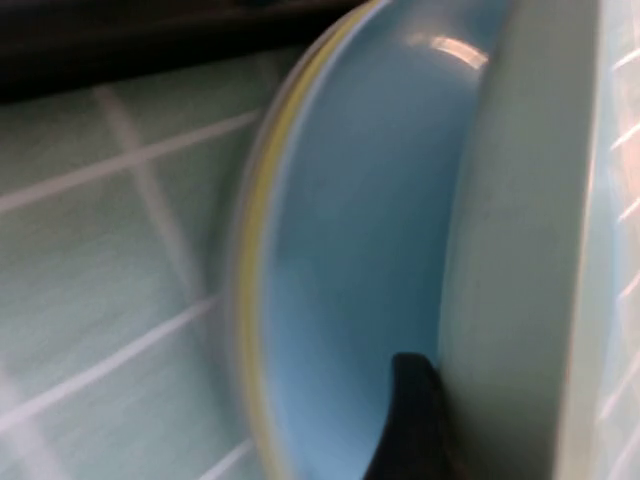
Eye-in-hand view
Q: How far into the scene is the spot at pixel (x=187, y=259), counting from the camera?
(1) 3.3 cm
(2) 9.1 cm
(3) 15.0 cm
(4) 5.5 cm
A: 3
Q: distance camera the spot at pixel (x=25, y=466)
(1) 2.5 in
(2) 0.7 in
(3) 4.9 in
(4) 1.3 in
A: 3
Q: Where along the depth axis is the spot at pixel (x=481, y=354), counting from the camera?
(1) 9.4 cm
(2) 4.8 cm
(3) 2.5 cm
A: 1
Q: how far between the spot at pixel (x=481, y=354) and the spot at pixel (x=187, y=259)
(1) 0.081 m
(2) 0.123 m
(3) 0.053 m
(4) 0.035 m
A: 1
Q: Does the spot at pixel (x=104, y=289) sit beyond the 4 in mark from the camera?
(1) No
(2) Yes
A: 2
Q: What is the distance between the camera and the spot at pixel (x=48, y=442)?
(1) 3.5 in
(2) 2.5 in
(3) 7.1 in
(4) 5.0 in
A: 4
